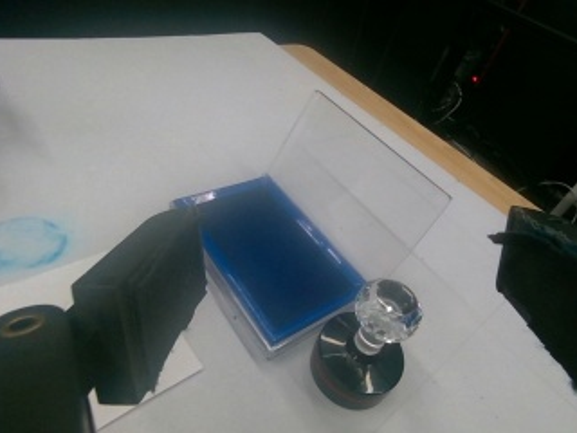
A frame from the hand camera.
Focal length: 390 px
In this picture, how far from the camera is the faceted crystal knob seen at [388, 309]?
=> 19.2 centimeters
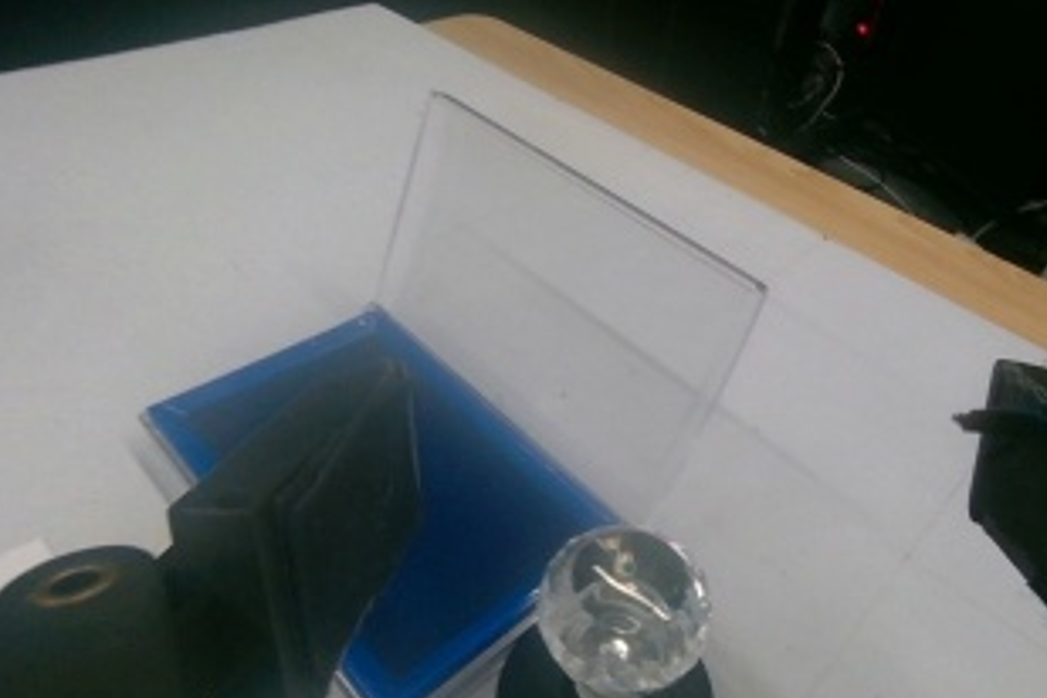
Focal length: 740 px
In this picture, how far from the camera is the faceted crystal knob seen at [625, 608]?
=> 13.9 centimeters
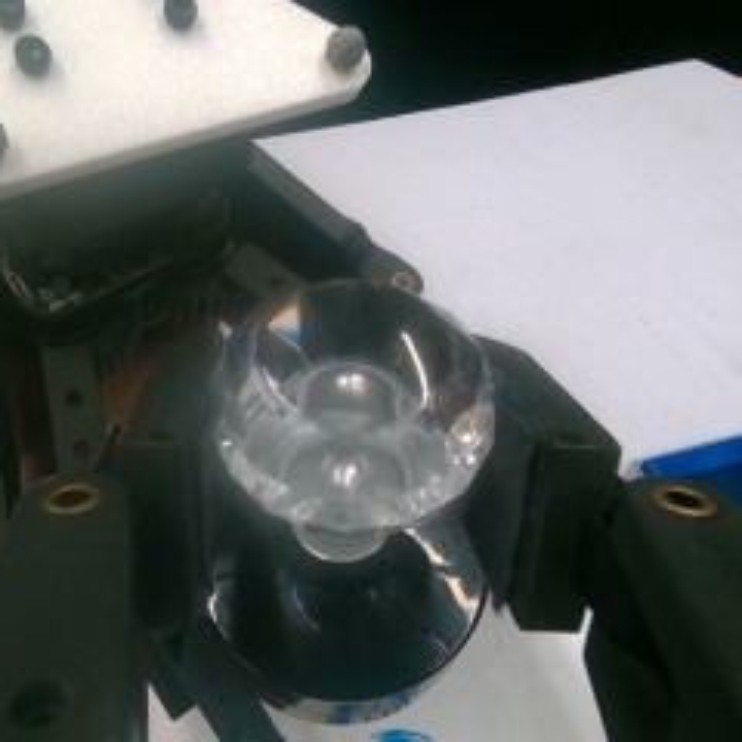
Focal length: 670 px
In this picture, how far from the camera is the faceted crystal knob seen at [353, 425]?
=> 7.5 centimeters
